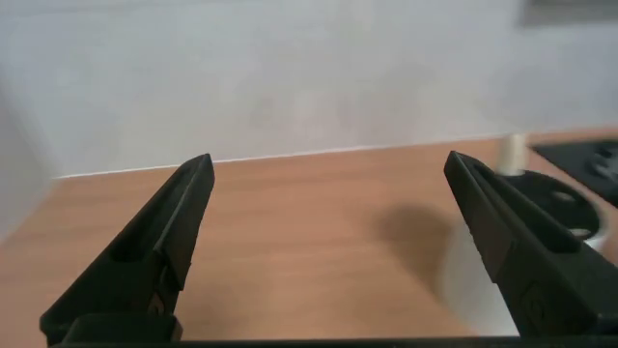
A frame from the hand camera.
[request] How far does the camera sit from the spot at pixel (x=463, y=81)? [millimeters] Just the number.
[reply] 802
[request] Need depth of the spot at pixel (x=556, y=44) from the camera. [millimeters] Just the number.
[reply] 769
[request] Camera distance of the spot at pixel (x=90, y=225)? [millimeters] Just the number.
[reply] 669
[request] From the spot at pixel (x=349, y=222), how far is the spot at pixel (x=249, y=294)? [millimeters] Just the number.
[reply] 243
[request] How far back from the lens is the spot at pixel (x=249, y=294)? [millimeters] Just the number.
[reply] 518
